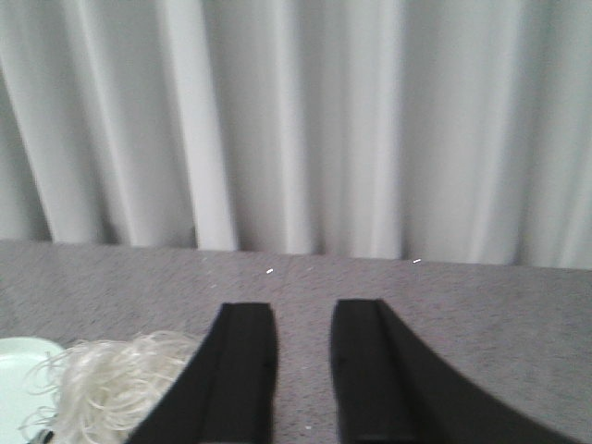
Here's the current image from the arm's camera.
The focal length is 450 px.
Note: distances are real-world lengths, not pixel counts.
Q1. Distance from pixel (x=417, y=177) to pixel (x=517, y=32)?
A1. 218mm

Q2. Distance of pixel (x=417, y=177) from the lens?
A2. 662mm

Q3. Depth order question: does pixel (x=451, y=393) come after pixel (x=524, y=364) going away from the camera?
A3. no

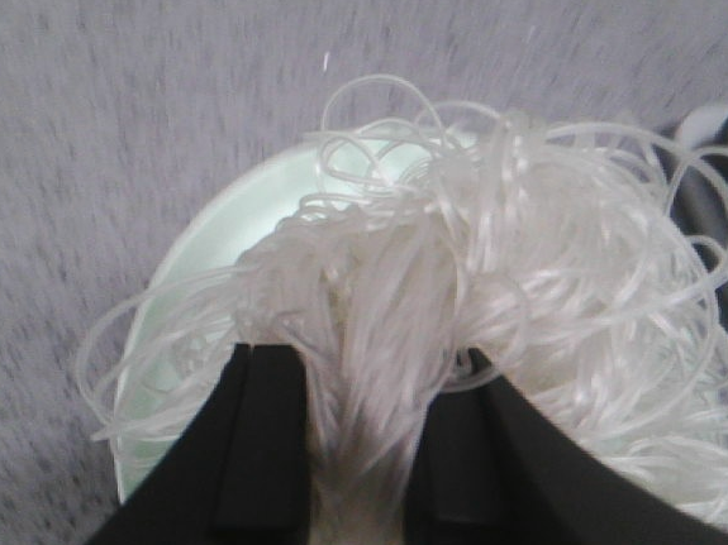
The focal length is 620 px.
Q4. Distance from pixel (x=647, y=501) to pixel (x=277, y=460)?
A4. 45mm

Q5. Distance of pixel (x=351, y=281) from the lens?
A5. 117mm

Q6. Depth order question: does pixel (x=409, y=91) come after pixel (x=647, y=501) going away from the camera?
A6. yes

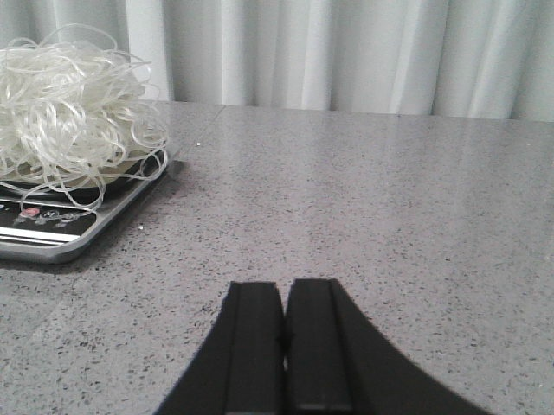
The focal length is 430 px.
Q7. Distance from pixel (x=417, y=79) to pixel (x=319, y=286)?
A7. 629mm

Q8. Distance of pixel (x=166, y=192) from the lens?
A8. 385mm

Q9. Depth order question: does pixel (x=417, y=79) come after pixel (x=319, y=286) going away from the camera?
A9. yes

